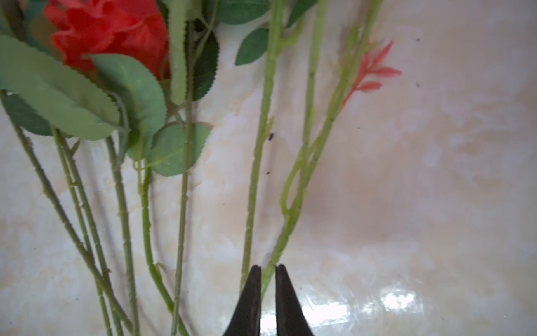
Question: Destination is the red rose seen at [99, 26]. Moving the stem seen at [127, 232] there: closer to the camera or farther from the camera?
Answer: Closer.

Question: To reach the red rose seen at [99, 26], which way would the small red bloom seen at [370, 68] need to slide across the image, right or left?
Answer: Left.

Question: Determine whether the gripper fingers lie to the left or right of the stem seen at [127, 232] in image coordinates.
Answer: Right.

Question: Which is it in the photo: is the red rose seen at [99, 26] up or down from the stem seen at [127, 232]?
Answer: Up.

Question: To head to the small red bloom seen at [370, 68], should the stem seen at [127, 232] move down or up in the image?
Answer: Up.

